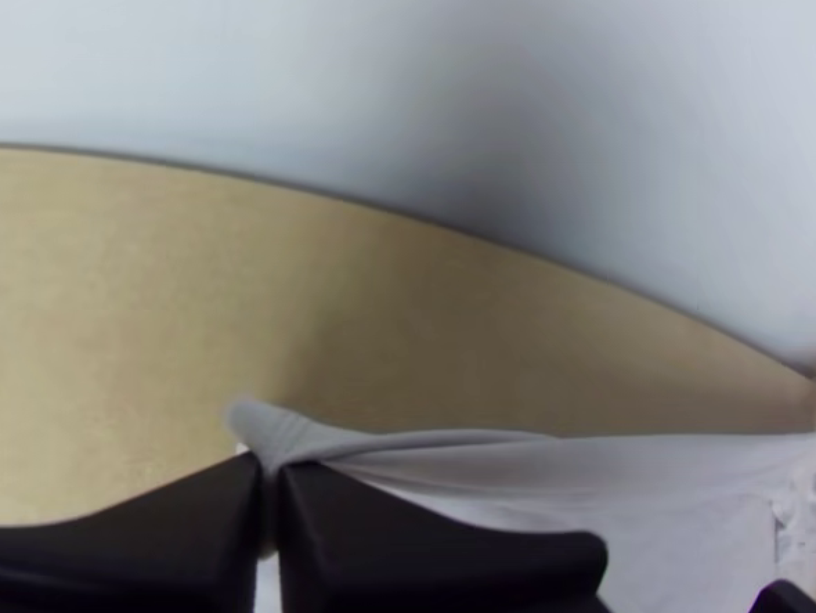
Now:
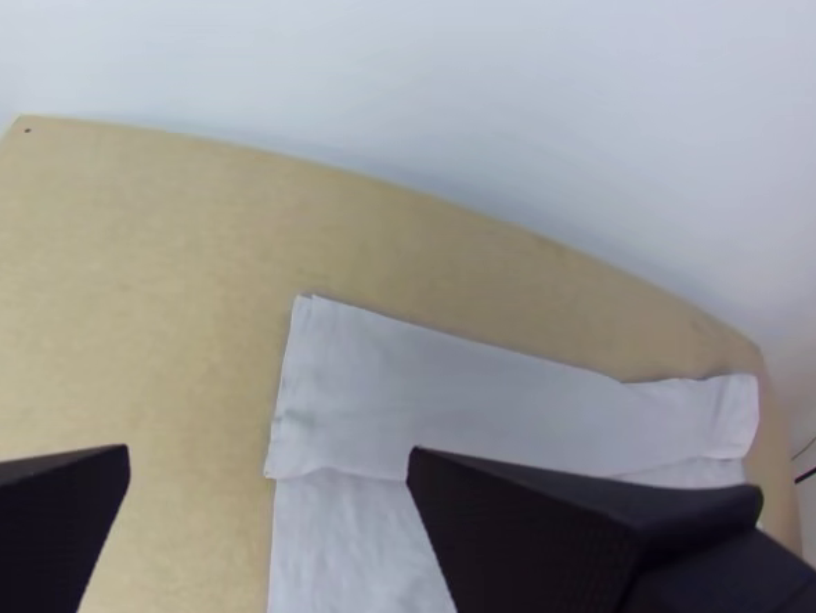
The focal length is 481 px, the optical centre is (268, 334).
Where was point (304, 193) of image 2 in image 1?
[335, 277]
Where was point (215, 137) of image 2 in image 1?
[149, 139]
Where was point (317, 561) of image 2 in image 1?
out of view
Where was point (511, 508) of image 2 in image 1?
on the gripper
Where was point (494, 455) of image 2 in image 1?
out of view
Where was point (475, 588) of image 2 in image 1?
on the gripper
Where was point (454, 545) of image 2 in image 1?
on the gripper
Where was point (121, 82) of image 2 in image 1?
out of view
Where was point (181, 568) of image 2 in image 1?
out of view
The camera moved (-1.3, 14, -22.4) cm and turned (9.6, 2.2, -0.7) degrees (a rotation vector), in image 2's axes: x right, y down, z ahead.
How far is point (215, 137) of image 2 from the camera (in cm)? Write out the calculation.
In image 1: (149, 139)
Lens distortion: too large to triangulate
Depth by eye ≈ 45.7 cm
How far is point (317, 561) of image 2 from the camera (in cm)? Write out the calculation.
In image 1: out of view, so can't triangulate
Depth by eye ≈ 25.7 cm
